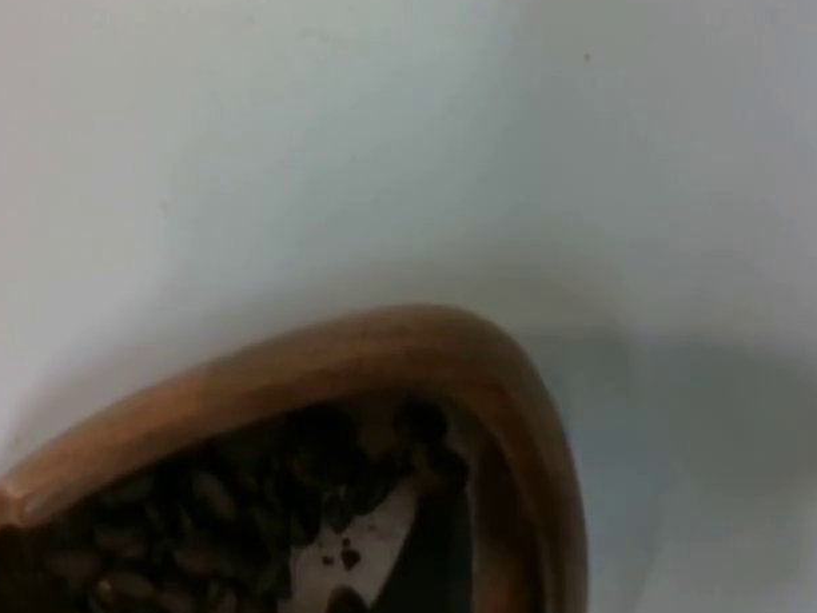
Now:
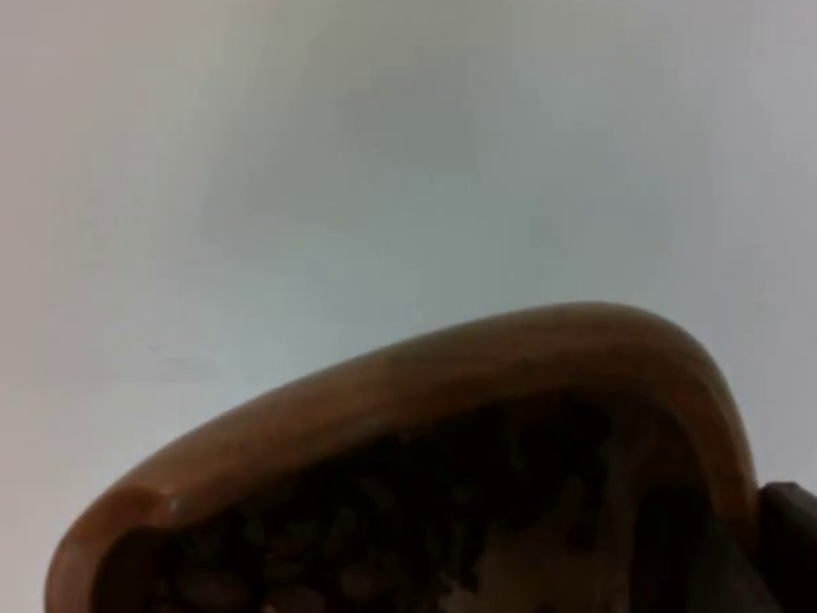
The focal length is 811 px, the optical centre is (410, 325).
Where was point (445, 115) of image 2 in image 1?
[436, 21]
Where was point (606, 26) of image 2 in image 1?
out of view
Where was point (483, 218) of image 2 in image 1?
[550, 234]
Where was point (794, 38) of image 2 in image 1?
out of view
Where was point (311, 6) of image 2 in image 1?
out of view
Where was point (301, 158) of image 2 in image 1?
[142, 169]
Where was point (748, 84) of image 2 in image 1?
out of view
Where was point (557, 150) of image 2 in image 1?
[700, 55]
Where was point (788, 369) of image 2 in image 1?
out of view
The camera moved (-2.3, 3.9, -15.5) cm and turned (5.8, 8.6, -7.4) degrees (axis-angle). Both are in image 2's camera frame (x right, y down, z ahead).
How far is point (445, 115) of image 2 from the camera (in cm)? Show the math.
Same point in image 1: (436, 21)
Lens distortion: small
Without the rotation = (436, 21) rotated by (-5.8, -8.6, 7.4) degrees = (348, 109)
Parallax in x = 348 - 445 = -97 px
Pixels from centre = 348 - 410 = -62 px
Depth = (focal length * move right - pixels from centre * move ahead) / parallax = (811 * (-2.3) - (-62) * (-15.5)) / (-97) = (-1865.3 - 961) / (-97) = -2826.3 / (-97) = 29.1 cm
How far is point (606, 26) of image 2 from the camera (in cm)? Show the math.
Same point in image 1: out of view, so can't triangulate
Depth by eye: about 29.7 cm
